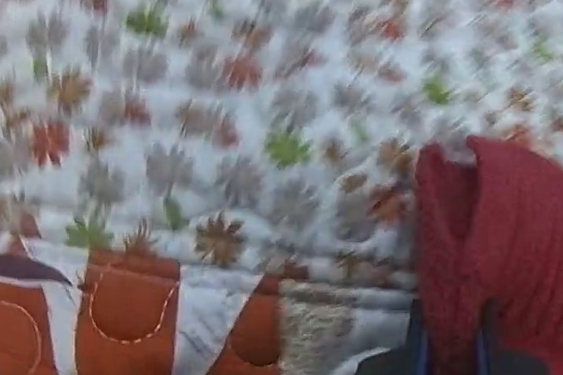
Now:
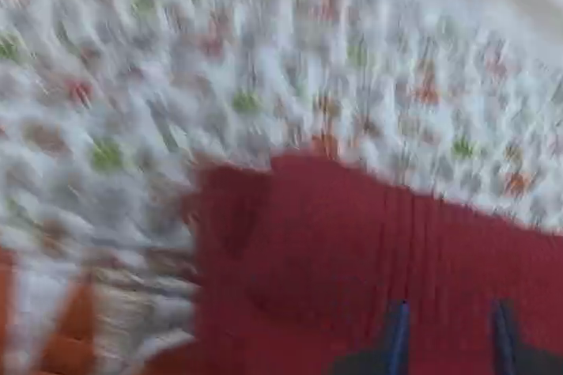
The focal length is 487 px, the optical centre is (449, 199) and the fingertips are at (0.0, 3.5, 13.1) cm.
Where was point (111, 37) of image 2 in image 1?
[275, 14]
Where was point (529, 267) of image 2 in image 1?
out of view
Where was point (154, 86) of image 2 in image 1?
[332, 70]
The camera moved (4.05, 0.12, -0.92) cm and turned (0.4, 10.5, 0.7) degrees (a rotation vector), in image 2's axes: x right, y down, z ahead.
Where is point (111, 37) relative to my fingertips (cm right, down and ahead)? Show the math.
In image 1: (275, 14)
Lens distortion: too large to triangulate
Estimated depth ≈ 13.0 cm
Right of the camera ≈ -11.6 cm
Down from the camera ≈ -5.5 cm
Offset = (right, down, depth) - fingertips = (-11.6, -5.5, 13.0) - (0.0, 3.5, 13.1) = (-11.6, -9.0, -0.1) cm
Between the fingers? no
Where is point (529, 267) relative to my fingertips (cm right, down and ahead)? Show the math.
In image 1: out of view, so can't triangulate
Estimated depth ≈ 22.9 cm
Right of the camera = (x - centre x) · depth / focal length = (529 - 449) · 22.9 / 487 = 3.8 cm
Down from the camera = (y - centre y) · depth / focal length = (267 - 199) · 22.9 / 487 = 3.2 cm
Offset = (right, down, depth) - fingertips = (3.8, 3.2, 22.9) - (0.0, 3.5, 13.1) = (3.8, -0.3, 9.8) cm
Between the fingers? no
